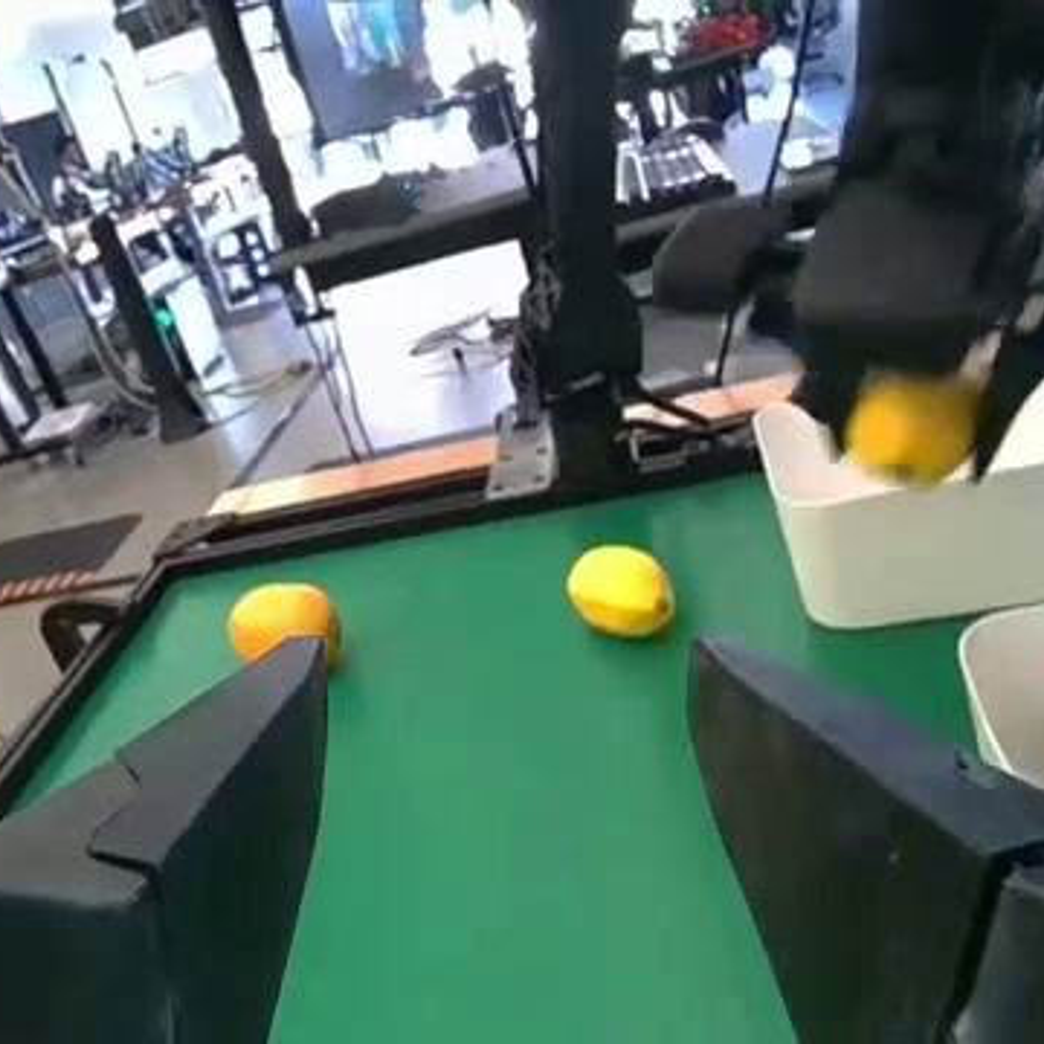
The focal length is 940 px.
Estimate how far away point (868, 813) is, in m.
0.072
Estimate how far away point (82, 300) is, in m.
4.335
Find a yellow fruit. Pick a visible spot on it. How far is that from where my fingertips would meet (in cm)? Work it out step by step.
Where the fingertips would meet: at (515, 696), depth ≈ 11.0 cm
Yellow fruit: at (624, 598), depth ≈ 51.9 cm
Forward = object depth − fingertip depth = 51.9 − 11.0 = 40.9 cm
Right of the fingertips ≈ 9.8 cm
Down from the fingertips ≈ 1.8 cm
Straight-line distance = √(forward² + right² + down²) = √(40.9² + 9.8² + 1.8²) = 42.1 cm
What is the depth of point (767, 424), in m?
0.538
